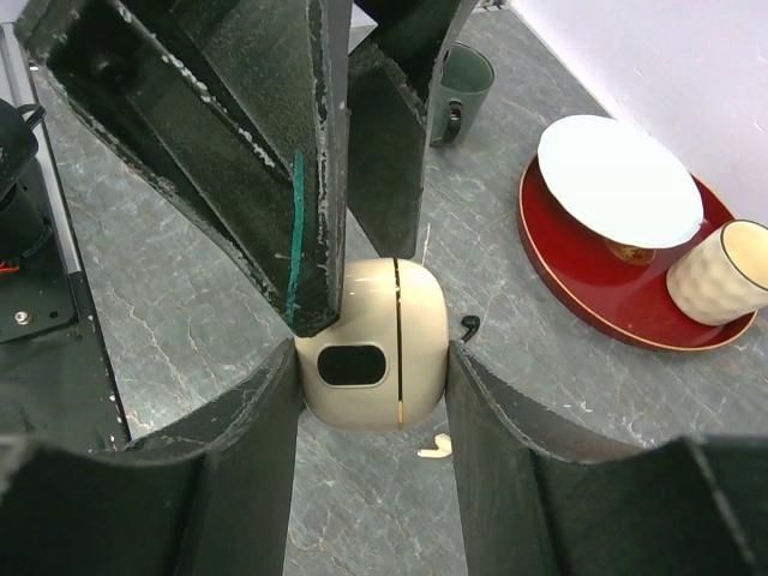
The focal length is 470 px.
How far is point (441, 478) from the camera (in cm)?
38.6
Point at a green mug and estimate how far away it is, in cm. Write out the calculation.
Location: (468, 71)
Edges: (434, 145), (478, 51)
Span in pixels = √((478 − 434)² + (145 − 51)²) = 104 px
True span ≈ 11.7 cm
Distance = focal length × true span / span in pixels = 470 × 11.7 / 104 = 52.9 cm
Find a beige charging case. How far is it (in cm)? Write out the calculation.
Location: (375, 366)
Edges: (372, 259), (372, 430)
Span in pixels = 430 − 259 = 171 px
True span ≈ 5.0 cm
Distance = focal length × true span / span in pixels = 470 × 5.0 / 171 = 13.7 cm
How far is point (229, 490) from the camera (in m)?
0.072
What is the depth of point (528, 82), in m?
0.687
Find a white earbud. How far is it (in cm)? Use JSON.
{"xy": [427, 453], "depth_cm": 39.0}
